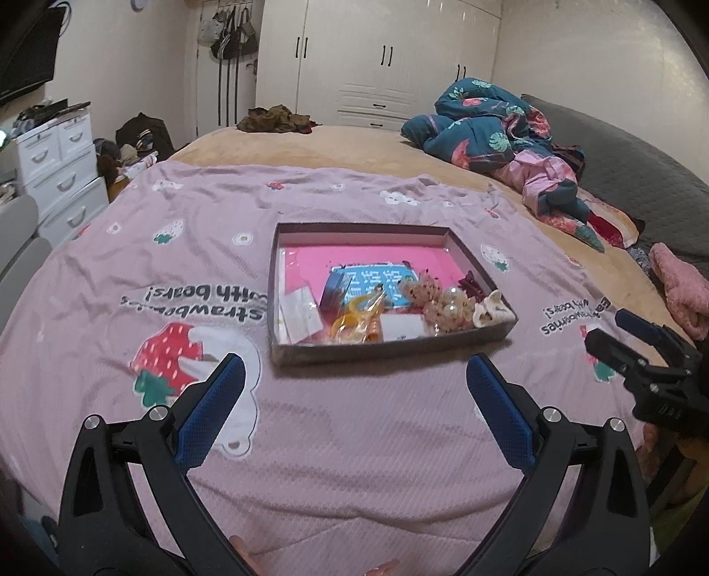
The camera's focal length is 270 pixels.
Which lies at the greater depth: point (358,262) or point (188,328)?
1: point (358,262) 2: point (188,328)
1
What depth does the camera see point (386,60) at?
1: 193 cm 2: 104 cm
1
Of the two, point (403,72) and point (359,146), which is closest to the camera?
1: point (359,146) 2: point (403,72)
1
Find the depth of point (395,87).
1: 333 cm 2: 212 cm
2
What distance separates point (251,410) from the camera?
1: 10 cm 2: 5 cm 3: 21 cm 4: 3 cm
3
